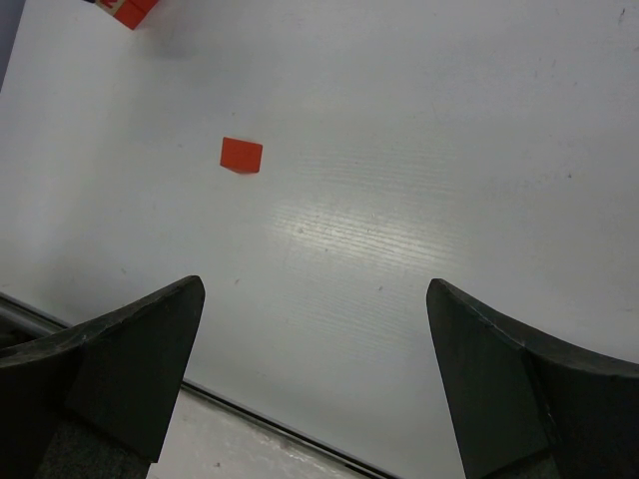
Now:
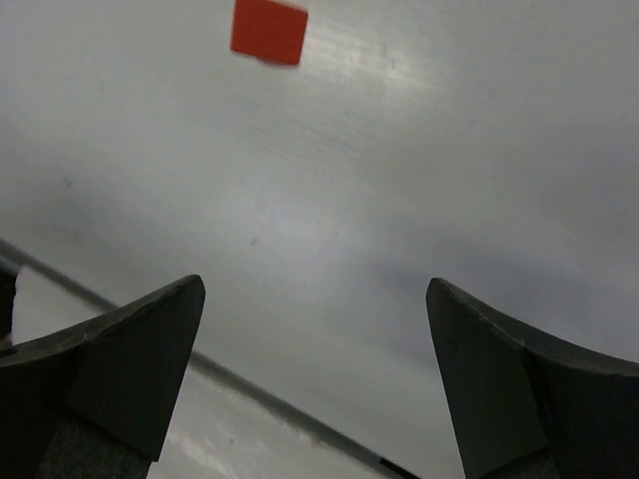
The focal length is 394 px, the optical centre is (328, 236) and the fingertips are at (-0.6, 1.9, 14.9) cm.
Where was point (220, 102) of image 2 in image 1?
[215, 198]
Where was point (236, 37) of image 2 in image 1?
[223, 158]
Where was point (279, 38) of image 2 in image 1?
[247, 158]
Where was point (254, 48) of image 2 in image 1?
[233, 164]
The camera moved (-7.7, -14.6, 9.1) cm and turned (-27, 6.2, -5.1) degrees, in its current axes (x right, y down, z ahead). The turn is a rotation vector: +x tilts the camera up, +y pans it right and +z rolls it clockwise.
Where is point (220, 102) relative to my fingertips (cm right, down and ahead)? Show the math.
Same point in image 1: (215, 198)
Lens distortion: small
With the camera's turn undone = (215, 198) rotated by (27, -6.2, 5.1) degrees = (154, -38)
Parallax in y = -38 − 102 = -140 px
Pixels from centre = -38 − 236 = -274 px
Depth = (focal length × move down − pixels from centre × move ahead) / parallax = (394 × (-14.6) − (-274) × 9.1) / (-140) = (-5752.4 − (-2493.4)) / (-140) = -3259 / (-140) = 23.3 cm
Right of the camera = (x − centre x) × depth / focal length = (220 − 328) × 23.3 / 394 = -6.4 cm
Down from the camera = (y − centre y) × depth / focal length = (102 − 236) × 23.3 / 394 = -7.9 cm
Offset = (right, down, depth) − fingertips = (-6.4, -7.9, 23.3) − (-0.6, 1.9, 14.9) = (-5.8, -9.8, 8.4) cm
If I closed now, would that point be between the fingertips? no
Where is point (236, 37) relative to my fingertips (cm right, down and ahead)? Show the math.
Same point in image 1: (223, 158)
Lens distortion: small
With the camera's turn undone = (223, 158) rotated by (27, -6.2, 5.1) degrees = (160, -99)
Parallax in y = -99 − 37 = -136 px
Pixels from centre = -99 − 236 = -335 px
Depth = (focal length × move down − pixels from centre × move ahead) / parallax = (394 × (-14.6) − (-335) × 9.1) / (-136) = (-5752.4 − (-3048.5)) / (-136) = -2703.9 / (-136) = 19.9 cm
Right of the camera ≈ -4.7 cm
Down from the camera ≈ -10.2 cm
Offset = (right, down, depth) − fingertips = (-4.7, -10.2, 19.9) − (-0.6, 1.9, 14.9) = (-4.1, -12.1, 5.0) cm
If I closed now, would that point be between the fingertips? no
